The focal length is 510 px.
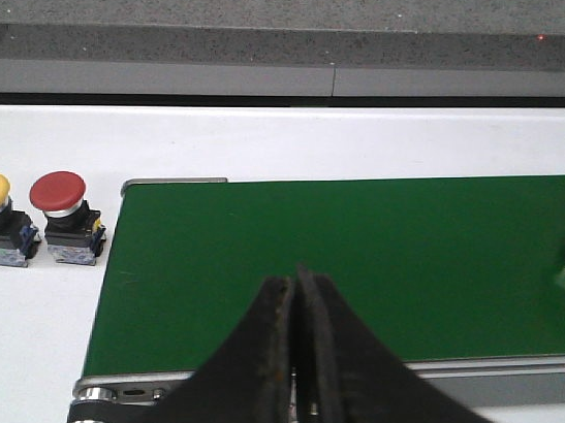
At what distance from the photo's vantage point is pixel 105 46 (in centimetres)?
51.1

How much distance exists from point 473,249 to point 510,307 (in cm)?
4.8

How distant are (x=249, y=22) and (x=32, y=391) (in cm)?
37.0

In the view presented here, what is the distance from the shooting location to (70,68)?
0.53 metres

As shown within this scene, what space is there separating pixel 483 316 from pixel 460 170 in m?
0.22

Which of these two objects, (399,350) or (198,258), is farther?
(198,258)

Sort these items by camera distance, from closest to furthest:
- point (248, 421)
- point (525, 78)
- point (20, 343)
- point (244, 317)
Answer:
point (248, 421)
point (244, 317)
point (20, 343)
point (525, 78)

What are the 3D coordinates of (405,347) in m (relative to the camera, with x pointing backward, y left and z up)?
(-0.302, -0.073, -0.080)

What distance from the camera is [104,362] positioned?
0.958ft

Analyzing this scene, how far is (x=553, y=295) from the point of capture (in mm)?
326

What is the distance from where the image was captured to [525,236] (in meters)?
0.36

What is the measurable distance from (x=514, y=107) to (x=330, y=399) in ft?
1.94

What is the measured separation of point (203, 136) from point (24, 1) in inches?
8.81

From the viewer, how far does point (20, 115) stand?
54.6cm

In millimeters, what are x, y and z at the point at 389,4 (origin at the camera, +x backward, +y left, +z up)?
(-534, -115, 221)

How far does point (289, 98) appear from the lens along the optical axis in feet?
1.87

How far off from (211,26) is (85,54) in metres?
0.14

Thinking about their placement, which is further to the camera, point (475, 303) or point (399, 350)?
point (475, 303)

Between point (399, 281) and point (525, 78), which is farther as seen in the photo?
point (525, 78)

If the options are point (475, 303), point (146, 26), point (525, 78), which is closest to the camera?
point (475, 303)

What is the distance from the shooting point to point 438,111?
56.7 centimetres

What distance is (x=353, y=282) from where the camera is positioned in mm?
332

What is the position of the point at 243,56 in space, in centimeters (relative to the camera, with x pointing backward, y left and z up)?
(-51.9, 4.0, 16.0)
